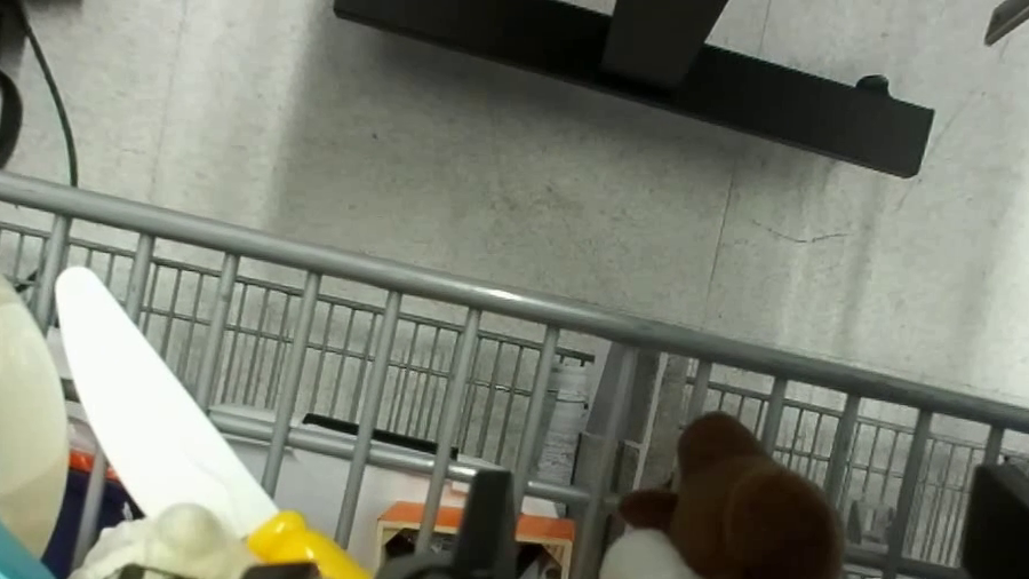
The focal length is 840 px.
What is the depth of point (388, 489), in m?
0.627
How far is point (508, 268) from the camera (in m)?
0.938
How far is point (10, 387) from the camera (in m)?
0.185
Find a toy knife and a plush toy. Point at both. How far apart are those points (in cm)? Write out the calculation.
Toy knife: pixel (177, 465), depth ≈ 20.2 cm
Plush toy: pixel (747, 518), depth ≈ 17.6 cm
Offset across the image ≈ 13.2 cm
Depth offset = 20.2 − 17.6 = 2.6 cm
Distance = √(offset across the image² + depth offset²) = √(13.2² + 2.6²) = 13.5 cm
